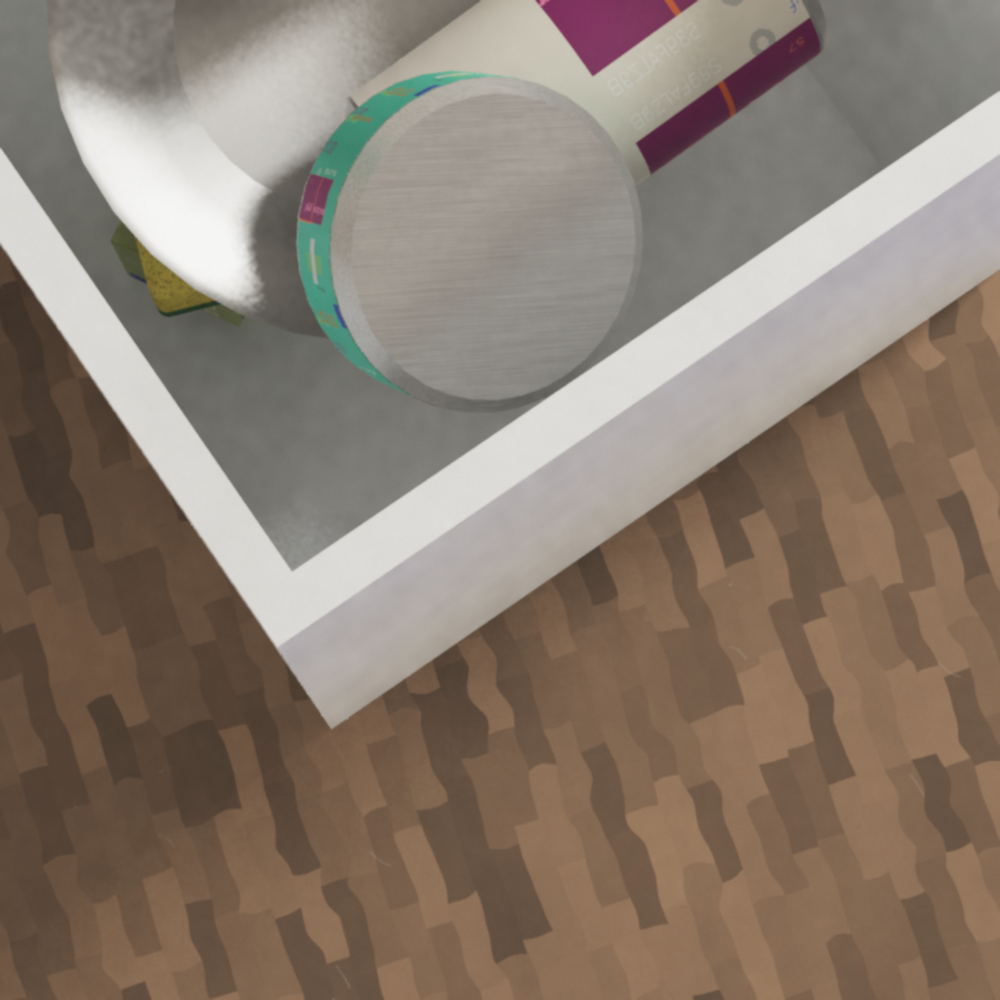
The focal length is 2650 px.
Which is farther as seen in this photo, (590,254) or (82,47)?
(82,47)

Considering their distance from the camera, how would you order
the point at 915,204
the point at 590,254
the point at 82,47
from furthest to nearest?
the point at 82,47 → the point at 590,254 → the point at 915,204

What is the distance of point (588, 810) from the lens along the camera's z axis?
32.39 inches

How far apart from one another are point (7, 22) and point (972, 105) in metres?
0.318

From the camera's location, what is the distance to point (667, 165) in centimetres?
85.5

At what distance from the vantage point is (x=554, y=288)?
2.207 ft

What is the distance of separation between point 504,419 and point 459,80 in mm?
200

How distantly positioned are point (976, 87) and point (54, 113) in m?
0.301

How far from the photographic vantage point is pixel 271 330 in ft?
2.773

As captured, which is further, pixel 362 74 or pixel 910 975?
pixel 910 975

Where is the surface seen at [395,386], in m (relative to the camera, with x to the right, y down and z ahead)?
(-0.026, -0.029, 0.669)

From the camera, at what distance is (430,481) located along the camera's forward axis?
0.617 m

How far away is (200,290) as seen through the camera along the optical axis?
0.732 meters

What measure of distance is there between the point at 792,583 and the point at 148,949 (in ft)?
0.755

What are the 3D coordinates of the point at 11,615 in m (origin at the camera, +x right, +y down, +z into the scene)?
(-0.153, 0.036, 0.832)

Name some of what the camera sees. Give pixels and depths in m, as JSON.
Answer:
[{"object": "can", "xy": [470, 239], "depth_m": 0.661}]

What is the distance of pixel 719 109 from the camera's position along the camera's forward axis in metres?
0.719

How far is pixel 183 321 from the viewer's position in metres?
0.845
